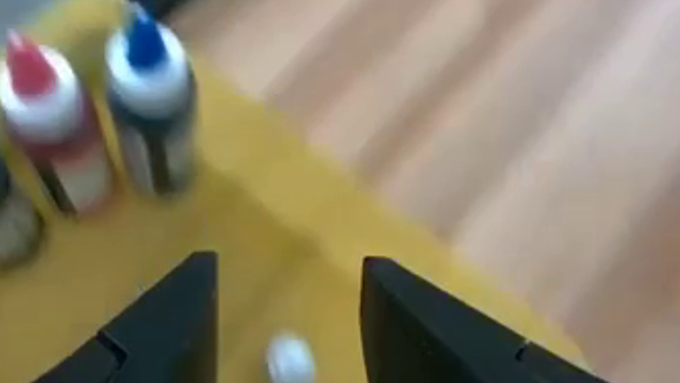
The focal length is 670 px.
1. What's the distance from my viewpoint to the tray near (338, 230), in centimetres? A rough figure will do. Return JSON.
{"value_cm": 31}
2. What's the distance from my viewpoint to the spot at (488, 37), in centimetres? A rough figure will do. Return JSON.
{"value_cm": 37}
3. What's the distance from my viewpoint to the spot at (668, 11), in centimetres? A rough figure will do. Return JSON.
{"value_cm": 40}
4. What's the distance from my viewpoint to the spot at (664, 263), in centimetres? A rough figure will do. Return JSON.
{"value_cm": 34}
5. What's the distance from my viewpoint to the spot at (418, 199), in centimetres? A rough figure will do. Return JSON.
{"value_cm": 33}
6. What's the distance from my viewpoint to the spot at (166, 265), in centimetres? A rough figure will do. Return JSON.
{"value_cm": 29}
